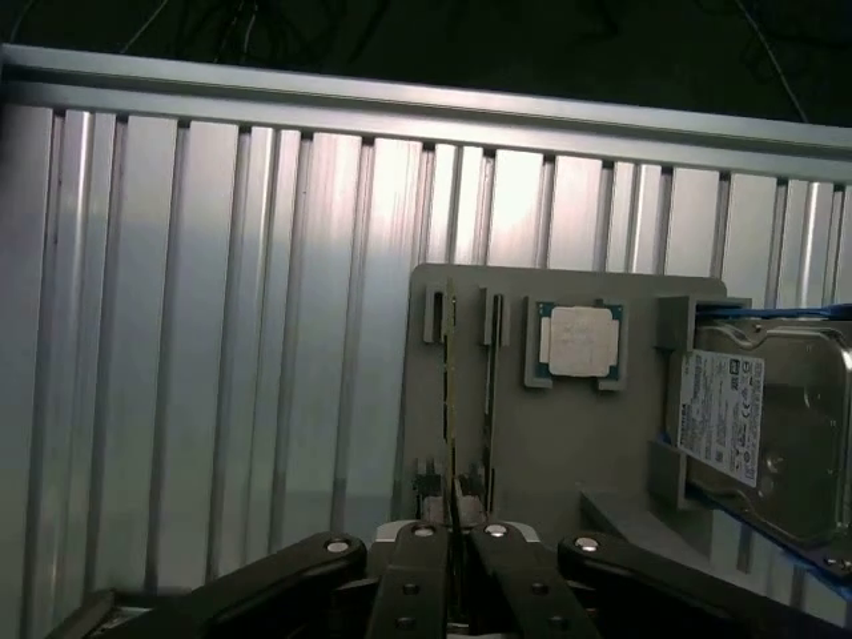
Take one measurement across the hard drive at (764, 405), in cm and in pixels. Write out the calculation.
True size ≈ 9.8 cm
Edge pixels: (764, 320), (764, 534)
Size in the image = 534 - 320 = 214 px
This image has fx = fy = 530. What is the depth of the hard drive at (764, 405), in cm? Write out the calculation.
Depth = focal length * true size / size in the image = 530 * 9.8 / 214 = 24.3 cm
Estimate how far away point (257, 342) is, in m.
0.34
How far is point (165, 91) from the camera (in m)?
0.33
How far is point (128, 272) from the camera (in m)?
0.33
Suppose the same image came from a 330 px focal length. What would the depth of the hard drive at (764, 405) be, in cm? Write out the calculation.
Depth = focal length * true size / size in the image = 330 * 9.8 / 214 = 15.1 cm
